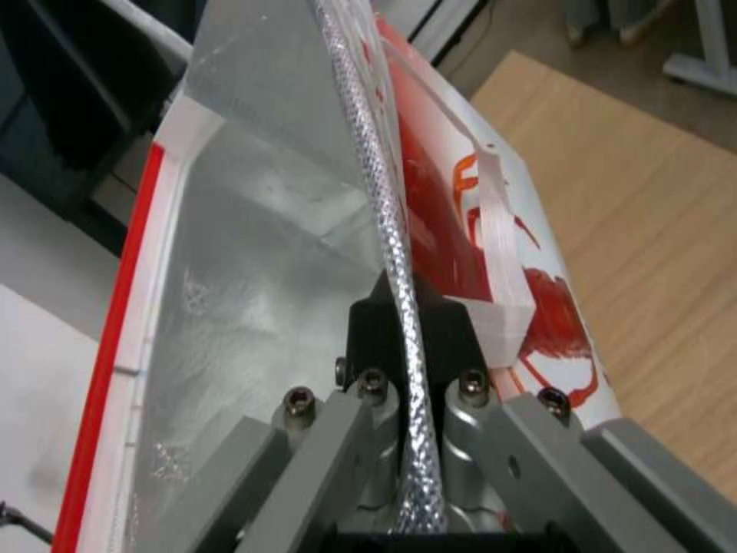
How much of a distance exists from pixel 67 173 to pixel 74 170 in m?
0.014

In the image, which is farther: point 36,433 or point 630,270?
point 36,433

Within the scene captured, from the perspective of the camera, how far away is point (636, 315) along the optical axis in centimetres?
31.6

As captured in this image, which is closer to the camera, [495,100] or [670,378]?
[670,378]

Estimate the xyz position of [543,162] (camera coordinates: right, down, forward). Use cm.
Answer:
(22.2, -11.3, 47.2)

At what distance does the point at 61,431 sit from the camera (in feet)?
2.591

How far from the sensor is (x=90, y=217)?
74.3cm

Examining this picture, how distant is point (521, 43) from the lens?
2.071 metres

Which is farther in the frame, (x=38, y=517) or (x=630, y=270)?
(x=38, y=517)

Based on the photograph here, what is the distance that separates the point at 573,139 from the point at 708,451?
298mm

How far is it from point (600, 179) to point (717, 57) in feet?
3.627

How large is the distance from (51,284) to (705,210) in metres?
0.993

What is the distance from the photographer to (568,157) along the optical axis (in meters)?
0.446

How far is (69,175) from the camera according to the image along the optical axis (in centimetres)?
72.0

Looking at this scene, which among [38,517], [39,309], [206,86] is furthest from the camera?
[38,517]

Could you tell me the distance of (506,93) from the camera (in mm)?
597

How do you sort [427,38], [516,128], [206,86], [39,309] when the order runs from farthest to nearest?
[427,38]
[39,309]
[516,128]
[206,86]

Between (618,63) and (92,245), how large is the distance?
1864 millimetres

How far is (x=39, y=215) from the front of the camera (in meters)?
0.760

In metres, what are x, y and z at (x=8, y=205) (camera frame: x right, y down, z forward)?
(-0.711, -0.112, 0.719)

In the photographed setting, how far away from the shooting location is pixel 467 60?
244.3 centimetres

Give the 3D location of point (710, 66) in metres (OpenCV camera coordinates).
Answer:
(1.031, -0.489, 1.110)

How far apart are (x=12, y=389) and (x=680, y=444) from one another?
1041mm
